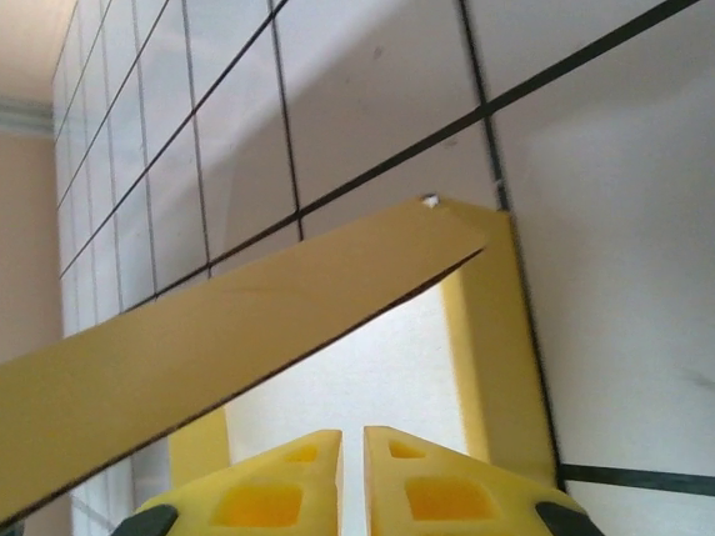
The actual distance between the surface at (171, 230) and the surface at (611, 425) is close to 30.1 centimeters.
The photo places the surface at (171, 230) at a depth of 34.2 centimeters.
From the camera's viewpoint, the farther of the surface at (611, 425) and the surface at (268, 6) is the surface at (268, 6).
